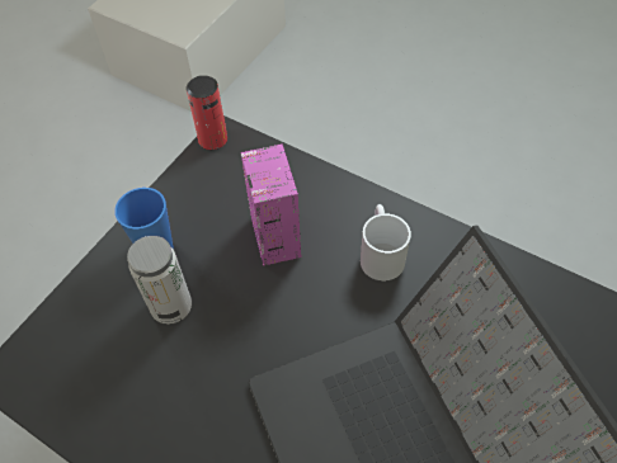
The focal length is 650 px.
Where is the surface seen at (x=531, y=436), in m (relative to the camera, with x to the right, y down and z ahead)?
(0.254, 0.235, 0.749)

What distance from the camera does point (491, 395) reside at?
796 millimetres

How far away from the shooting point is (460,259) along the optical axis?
0.83 metres

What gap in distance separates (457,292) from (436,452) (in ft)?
0.69

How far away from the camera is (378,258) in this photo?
3.110 feet

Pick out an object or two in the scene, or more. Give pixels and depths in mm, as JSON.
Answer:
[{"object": "can", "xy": [207, 112], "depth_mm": 1075}, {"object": "jar", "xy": [159, 279], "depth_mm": 853}, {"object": "box", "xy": [272, 203], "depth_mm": 892}, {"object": "cup", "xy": [142, 213], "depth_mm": 1002}]

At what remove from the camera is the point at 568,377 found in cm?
70.3

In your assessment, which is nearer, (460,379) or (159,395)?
(460,379)

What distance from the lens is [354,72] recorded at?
2233mm

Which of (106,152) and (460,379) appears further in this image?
(106,152)

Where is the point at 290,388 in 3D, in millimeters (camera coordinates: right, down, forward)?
(-26, 217, 890)

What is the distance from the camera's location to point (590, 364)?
0.92 m

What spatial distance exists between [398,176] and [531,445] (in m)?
1.29

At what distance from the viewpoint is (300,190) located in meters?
1.10

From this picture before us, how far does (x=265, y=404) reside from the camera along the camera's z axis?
87.8cm

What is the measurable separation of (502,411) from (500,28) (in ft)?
6.13

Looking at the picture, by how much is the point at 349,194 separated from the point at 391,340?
0.28 meters
